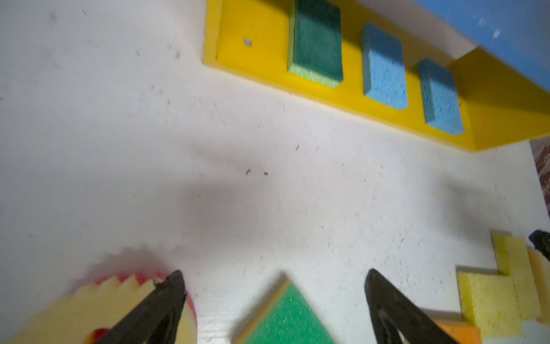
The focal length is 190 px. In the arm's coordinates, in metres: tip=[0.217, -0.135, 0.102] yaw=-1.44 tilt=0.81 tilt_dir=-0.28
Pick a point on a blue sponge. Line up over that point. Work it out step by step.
Blue sponge: pixel (384, 82)
Spot straight below the gripper: (231, 253)
Error right in the picture: about 0.207 m
Error up in the picture: about 0.209 m
Picture right, in the arm's axes = (cos(yaw), sin(yaw)) = (cos(-1.44), sin(-1.44)) = (0.130, -0.991)
Picture up, in the arm's axes = (-sin(yaw), cos(yaw)) = (0.991, 0.130)
Move = error right * picture right + error up * picture up = 0.207 * (0.130, -0.991) + 0.209 * (0.991, 0.130) = (0.234, -0.178) m
Target = tip + move = (0.217, -0.135) + (0.234, -0.178) = (0.451, -0.313) m
Distance to move = sqrt(0.234^2 + (-0.178)^2) = 0.294 m
Lined up to begin with (within 0.02 m)? 0.294 >= 0.02, so no
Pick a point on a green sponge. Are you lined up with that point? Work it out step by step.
Green sponge: pixel (316, 26)
Spot straight below the gripper: (231, 253)
Error right in the picture: about 0.087 m
Error up in the picture: about 0.249 m
Picture right, in the arm's axes = (cos(yaw), sin(yaw)) = (cos(-1.44), sin(-1.44)) = (0.130, -0.991)
Picture up, in the arm's axes = (-sin(yaw), cos(yaw)) = (0.991, 0.130)
Move = error right * picture right + error up * picture up = 0.087 * (0.130, -0.991) + 0.249 * (0.991, 0.130) = (0.258, -0.054) m
Target = tip + move = (0.217, -0.135) + (0.258, -0.054) = (0.475, -0.189) m
Distance to move = sqrt(0.258^2 + (-0.054)^2) = 0.264 m
Lined up (within 0.02 m)? 0.264 >= 0.02, so no
